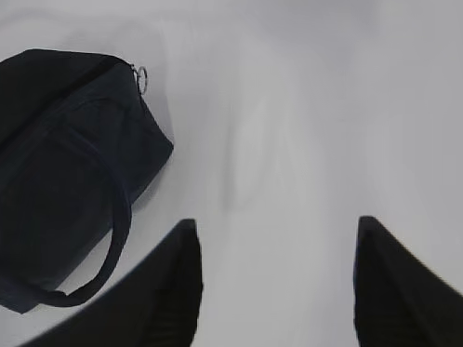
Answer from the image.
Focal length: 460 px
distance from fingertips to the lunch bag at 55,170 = 0.300 meters
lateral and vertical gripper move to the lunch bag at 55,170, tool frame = left 0.170 meters and down 0.089 meters
